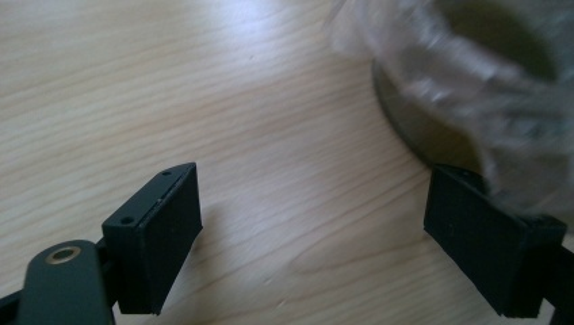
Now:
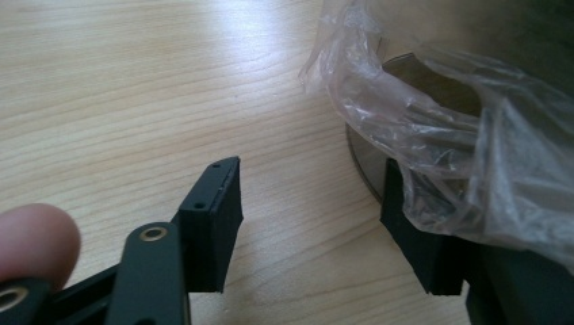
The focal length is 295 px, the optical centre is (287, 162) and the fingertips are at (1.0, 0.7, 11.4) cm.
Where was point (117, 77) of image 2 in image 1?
[118, 46]
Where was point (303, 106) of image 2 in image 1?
[327, 62]
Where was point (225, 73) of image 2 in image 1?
[237, 33]
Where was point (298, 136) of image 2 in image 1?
[322, 95]
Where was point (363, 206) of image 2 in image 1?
[400, 164]
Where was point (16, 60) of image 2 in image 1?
[8, 33]
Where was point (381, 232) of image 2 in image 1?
[421, 191]
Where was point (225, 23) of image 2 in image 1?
out of view
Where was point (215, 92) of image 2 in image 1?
[229, 54]
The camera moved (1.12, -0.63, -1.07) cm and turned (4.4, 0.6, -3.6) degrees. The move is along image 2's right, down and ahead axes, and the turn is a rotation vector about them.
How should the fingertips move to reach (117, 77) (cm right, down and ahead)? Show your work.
Match in image 1: (118, 46)
Lens distortion: small, but the shift is too small to rely on once the turn is undone
Estimated depth ≈ 16.6 cm
Right of the camera = (x − centre x) × depth ÷ focal length = (117 − 287) × 16.6 ÷ 295 = -9.6 cm
Down from the camera = (y − centre y) × depth ÷ focal length = (77 − 162) × 16.6 ÷ 295 = -4.8 cm
From the fingertips = (right, down, depth) − fingertips = (-9.6, -4.8, 16.6) − (1.0, 0.7, 11.4) = (-10.6, -5.5, 5.2) cm
Would closing now pinch that exact spot? no
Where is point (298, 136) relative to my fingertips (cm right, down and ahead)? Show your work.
Match in image 1: (322, 95)
Lens distortion: small
Corrected for the turn = (322, 95) rotated by (-4.4, -0.6, 3.6) degrees = (322, 121)
Parallax in x = 322 − 298 = 24 px
Pixels from centre = 322 − 287 = 35 px
Depth = (focal length × move right − pixels from centre × move ahead) ÷ parallax = (295 × 1.12 − 35 × (-1.07)) ÷ 24 = (330.4 − (-37.45)) ÷ 24 = 367.85 ÷ 24 = 15.3 cm
Right of the camera = (x − centre x) × depth ÷ focal length = (298 − 287) × 15.3 ÷ 295 = 0.6 cm
Down from the camera = (y − centre y) × depth ÷ focal length = (136 − 162) × 15.3 ÷ 295 = -1.3 cm
From the fingertips = (right, down, depth) − fingertips = (0.6, -1.3, 15.3) − (1.0, 0.7, 11.4) = (-0.4, -2.0, 3.9) cm
Would closing now pinch that exact spot? no
